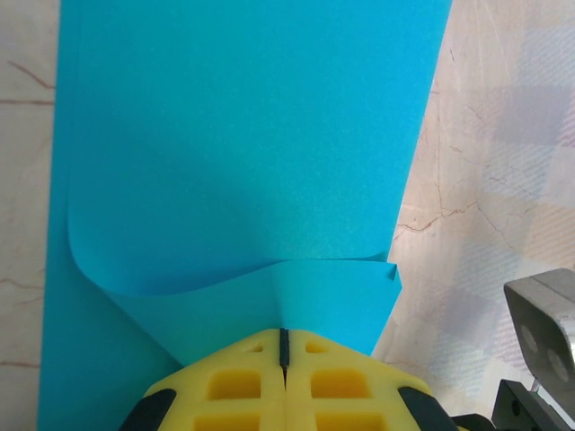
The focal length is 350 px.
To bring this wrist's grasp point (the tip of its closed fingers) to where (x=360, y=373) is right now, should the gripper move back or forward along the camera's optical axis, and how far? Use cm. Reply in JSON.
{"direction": "back", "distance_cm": 2.5}

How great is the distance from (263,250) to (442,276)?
0.368 ft

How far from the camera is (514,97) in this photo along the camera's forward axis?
0.547ft

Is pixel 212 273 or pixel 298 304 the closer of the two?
pixel 212 273

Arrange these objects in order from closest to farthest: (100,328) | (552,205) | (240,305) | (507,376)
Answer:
(100,328) → (240,305) → (552,205) → (507,376)

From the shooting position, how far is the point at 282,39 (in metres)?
0.072

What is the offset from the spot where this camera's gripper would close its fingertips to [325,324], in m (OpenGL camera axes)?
(0.012, 0.003, -0.013)

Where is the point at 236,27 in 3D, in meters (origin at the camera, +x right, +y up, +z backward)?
(-0.008, 0.035, -0.064)

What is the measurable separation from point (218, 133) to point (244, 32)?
0.76 inches

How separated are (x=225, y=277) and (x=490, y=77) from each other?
5.40 inches

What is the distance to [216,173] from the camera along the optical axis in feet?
0.231

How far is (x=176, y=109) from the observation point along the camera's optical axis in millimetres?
61

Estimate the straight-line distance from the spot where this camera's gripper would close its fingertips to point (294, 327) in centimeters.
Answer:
0.7

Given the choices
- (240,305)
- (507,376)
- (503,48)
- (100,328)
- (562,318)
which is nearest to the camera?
(100,328)

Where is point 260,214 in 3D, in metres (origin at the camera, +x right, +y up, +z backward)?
(-0.005, 0.001, -0.080)

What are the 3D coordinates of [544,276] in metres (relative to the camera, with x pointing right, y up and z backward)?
(0.099, -0.022, -0.132)

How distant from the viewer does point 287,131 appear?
0.260ft

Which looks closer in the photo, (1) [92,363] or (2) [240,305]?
(1) [92,363]

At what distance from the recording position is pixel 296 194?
0.086m

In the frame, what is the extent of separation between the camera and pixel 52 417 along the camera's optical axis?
0.060m

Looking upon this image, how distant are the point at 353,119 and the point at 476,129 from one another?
0.275ft

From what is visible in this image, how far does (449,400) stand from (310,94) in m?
0.229

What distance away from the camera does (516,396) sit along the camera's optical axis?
15.6 cm

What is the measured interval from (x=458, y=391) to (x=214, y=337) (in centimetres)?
22.1

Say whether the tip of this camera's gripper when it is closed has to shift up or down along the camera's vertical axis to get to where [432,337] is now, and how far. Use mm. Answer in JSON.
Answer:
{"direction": "down", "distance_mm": 25}

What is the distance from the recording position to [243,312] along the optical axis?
0.278 ft
